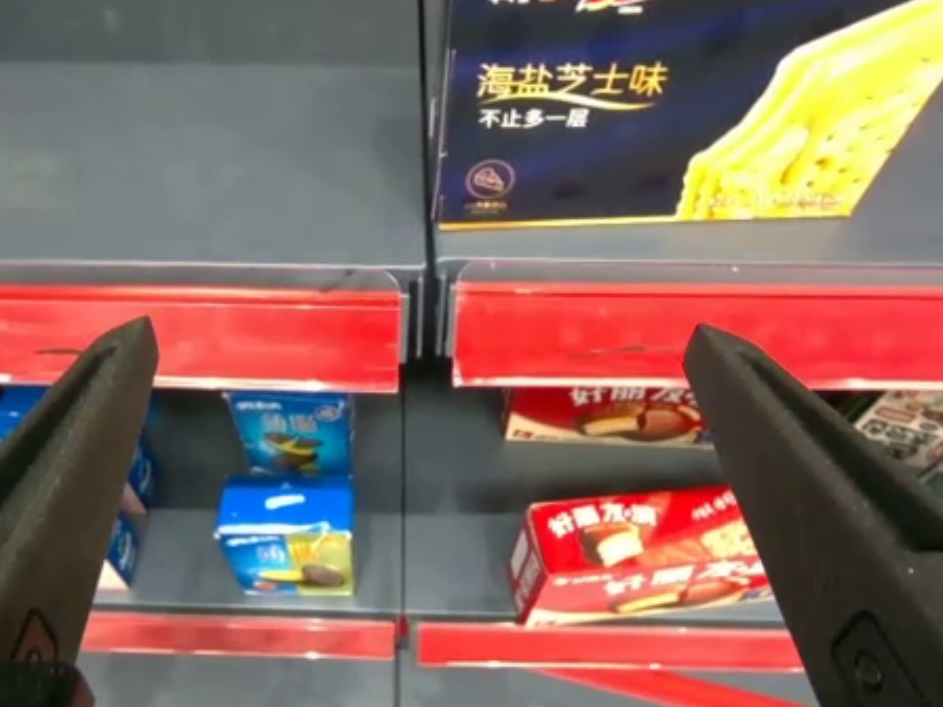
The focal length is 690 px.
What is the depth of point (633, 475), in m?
0.665
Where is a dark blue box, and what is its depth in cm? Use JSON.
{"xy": [697, 102], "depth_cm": 22.6}
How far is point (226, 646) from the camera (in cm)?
61.5
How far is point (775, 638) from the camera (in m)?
0.575
